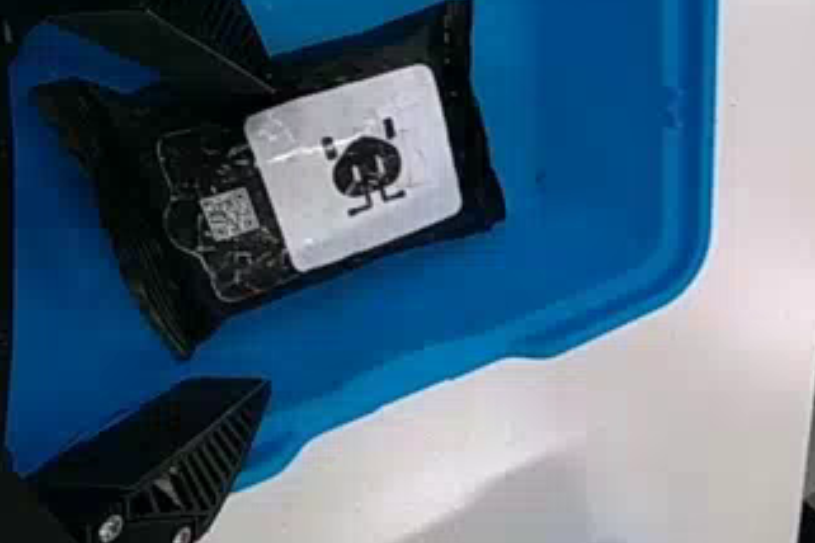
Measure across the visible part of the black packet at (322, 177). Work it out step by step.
True span ≈ 12.8 cm
Endpoints: (102, 223), (487, 143)
Apparent span = √((487 - 102)² + (223 - 143)²) = 393 px
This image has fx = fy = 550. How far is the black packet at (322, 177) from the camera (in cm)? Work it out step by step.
Distance = focal length · true span / apparent span = 550 · 12.8 / 393 = 17.9 cm
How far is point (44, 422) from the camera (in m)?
0.170
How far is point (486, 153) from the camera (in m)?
0.213
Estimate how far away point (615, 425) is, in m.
0.335
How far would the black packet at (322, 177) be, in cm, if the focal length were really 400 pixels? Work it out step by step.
Distance = focal length · true span / apparent span = 400 · 12.8 / 393 = 13.0 cm
